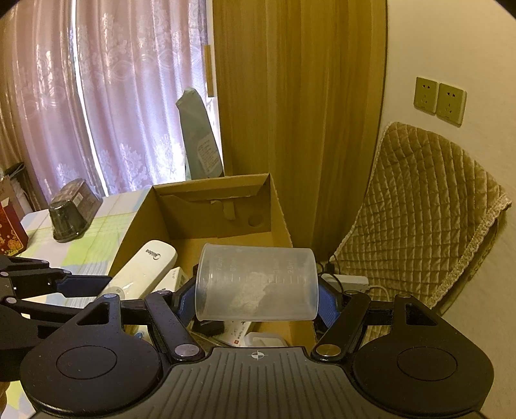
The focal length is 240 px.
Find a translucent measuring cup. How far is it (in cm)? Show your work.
Pixel: (242, 282)
Edges: (196, 281), (317, 284)
Span in pixels = sqrt((317 - 196)^2 + (284 - 281)^2) = 121 px
Physical span ≈ 6.3 cm
Distance = focal length * physical span / span in pixels = 240 * 6.3 / 121 = 12.5 cm
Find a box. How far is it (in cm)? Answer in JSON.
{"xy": [232, 210], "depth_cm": 42.8}
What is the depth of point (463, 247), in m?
0.344
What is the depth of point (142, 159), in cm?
138.2
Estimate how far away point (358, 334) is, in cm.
6.8
